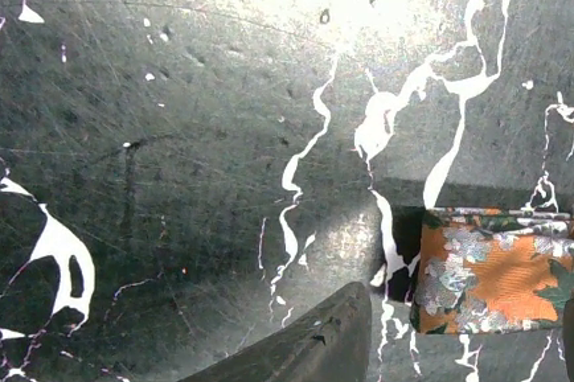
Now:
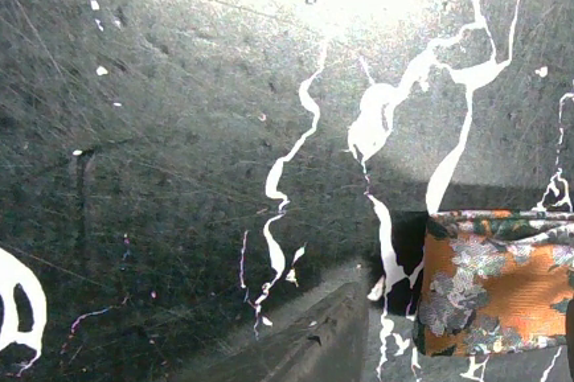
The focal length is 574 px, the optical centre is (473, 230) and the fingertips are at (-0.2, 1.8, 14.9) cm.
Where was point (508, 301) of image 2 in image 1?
[494, 285]
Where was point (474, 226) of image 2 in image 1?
[466, 220]
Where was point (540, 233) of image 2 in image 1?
[526, 228]
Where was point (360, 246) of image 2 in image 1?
[364, 236]
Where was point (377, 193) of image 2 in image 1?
[380, 189]
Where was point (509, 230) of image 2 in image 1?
[498, 225]
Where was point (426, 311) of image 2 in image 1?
[421, 293]
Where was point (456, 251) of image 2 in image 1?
[448, 238]
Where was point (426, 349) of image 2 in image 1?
[421, 327]
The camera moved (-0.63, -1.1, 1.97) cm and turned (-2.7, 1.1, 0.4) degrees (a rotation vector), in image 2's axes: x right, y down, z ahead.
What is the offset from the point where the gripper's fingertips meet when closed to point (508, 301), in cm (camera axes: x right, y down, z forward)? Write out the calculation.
Match in image 1: (494, 285)
Lens distortion: small
Corrected for the turn = (494, 285) rotated by (2.7, -1.1, -0.4) degrees = (483, 258)
Parallax in y = 258 - 301 = -43 px
Pixels from centre = 258 - 230 = 28 px
Depth = (focal length · move down - pixels from centre · move ahead) / parallax = (574 · (-1.1) - 28 · 1.97) / (-43) = (-631.4 - 55.16) / (-43) = -686.56 / (-43) = 16.0 cm
Right of the camera = (x - centre x) · depth / focal length = (508 - 473) · 16.0 / 574 = 1.0 cm
Down from the camera = (y - centre y) · depth / focal length = (301 - 230) · 16.0 / 574 = 2.0 cm
From the fingertips = (right, down, depth) - fingertips = (1.0, 2.0, 16.0) - (-0.2, 1.8, 14.9) = (1.2, 0.2, 1.1) cm
Would the fingertips close on that exact spot? maybe
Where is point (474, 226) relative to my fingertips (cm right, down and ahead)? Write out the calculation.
Match in image 1: (466, 220)
Lens distortion: small
Corrected for the turn = (466, 220) rotated by (2.7, -1.1, -0.4) degrees = (455, 193)
Parallax in y = 193 - 226 = -33 px
Pixels from centre = 193 - 230 = -37 px
Depth = (focal length · move down - pixels from centre · move ahead) / parallax = (574 · (-1.1) - (-37) · 1.97) / (-33) = (-631.4 - (-72.89)) / (-33) = -558.51 / (-33) = 16.9 cm
Right of the camera = (x - centre x) · depth / focal length = (474 - 473) · 16.9 / 574 = 0.0 cm
Down from the camera = (y - centre y) · depth / focal length = (226 - 230) · 16.9 / 574 = -0.1 cm
From the fingertips = (right, down, depth) - fingertips = (0.0, -0.1, 16.9) - (-0.2, 1.8, 14.9) = (0.2, -1.9, 2.0) cm
Would the fingertips close on that exact spot? no
